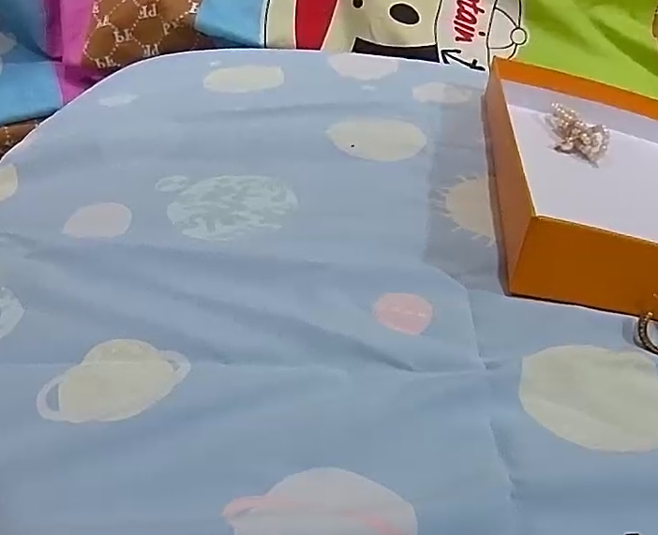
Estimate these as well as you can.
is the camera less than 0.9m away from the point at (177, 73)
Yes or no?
yes
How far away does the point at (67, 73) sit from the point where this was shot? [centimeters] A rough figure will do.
48
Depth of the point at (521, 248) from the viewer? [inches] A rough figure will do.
7
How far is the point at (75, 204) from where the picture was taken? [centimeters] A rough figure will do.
23
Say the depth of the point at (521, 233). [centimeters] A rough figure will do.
18
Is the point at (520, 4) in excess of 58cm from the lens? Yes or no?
no
